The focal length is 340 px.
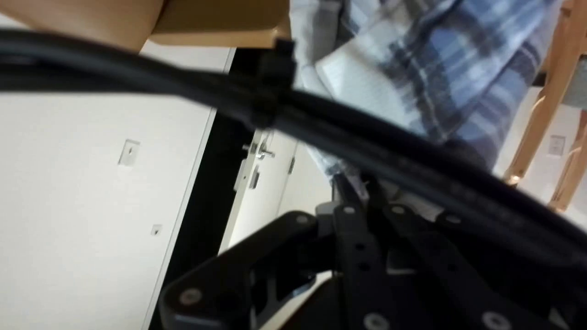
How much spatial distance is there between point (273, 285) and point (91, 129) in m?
1.518

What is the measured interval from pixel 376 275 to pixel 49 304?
173.6cm

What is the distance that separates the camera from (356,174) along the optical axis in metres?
0.163

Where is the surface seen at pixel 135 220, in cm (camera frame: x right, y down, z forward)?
(-75.7, 25.7, 158.7)

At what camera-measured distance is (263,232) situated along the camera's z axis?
0.113m

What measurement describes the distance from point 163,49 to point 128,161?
0.515 metres

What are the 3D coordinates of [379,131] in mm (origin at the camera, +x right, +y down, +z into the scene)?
(25, -10, 101)

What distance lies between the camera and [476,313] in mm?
72

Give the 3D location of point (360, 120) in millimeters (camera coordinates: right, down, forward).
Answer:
(19, -14, 101)

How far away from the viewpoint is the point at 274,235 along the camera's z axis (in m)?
0.111

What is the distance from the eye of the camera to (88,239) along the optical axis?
4.733 feet

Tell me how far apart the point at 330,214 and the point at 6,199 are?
4.902 ft

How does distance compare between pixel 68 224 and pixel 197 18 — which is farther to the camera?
pixel 68 224

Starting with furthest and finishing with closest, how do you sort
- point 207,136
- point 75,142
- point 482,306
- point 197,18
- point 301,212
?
point 207,136
point 75,142
point 197,18
point 301,212
point 482,306

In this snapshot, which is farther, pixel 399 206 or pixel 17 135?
pixel 17 135

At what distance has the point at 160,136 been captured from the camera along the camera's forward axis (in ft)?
5.233

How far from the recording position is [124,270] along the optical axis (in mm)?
1600

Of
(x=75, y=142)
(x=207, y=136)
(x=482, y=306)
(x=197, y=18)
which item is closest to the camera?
(x=482, y=306)

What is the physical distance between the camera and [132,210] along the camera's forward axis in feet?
5.134

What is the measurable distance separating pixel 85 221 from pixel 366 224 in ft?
5.247

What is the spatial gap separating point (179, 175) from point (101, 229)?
424 millimetres

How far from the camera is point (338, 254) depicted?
3.89 inches
